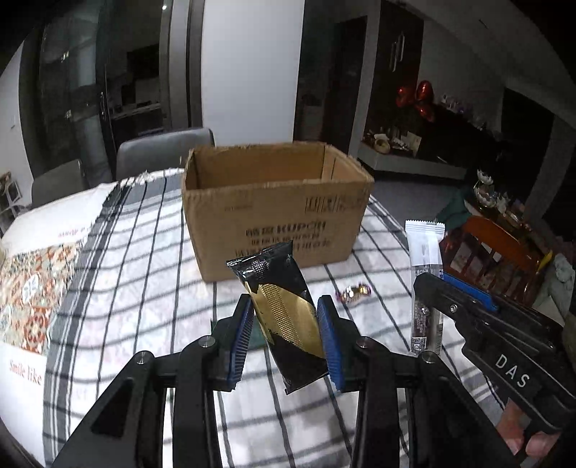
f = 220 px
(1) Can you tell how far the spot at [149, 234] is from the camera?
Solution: 378 millimeters
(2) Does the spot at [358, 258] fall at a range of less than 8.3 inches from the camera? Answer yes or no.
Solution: no
